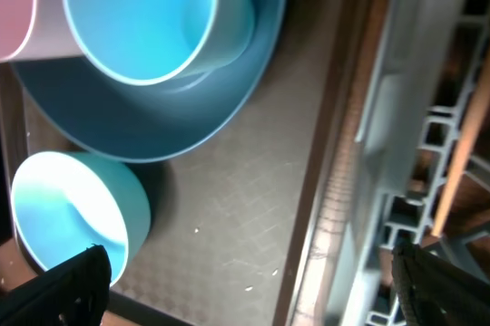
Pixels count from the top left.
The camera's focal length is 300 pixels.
**Should you shift left or right to be lined up with the chopstick at 470,118?**
right

**Tell me the along-axis distance from the gripper's tips to the chopstick at 470,118. [millimeters] Just the number.**
76

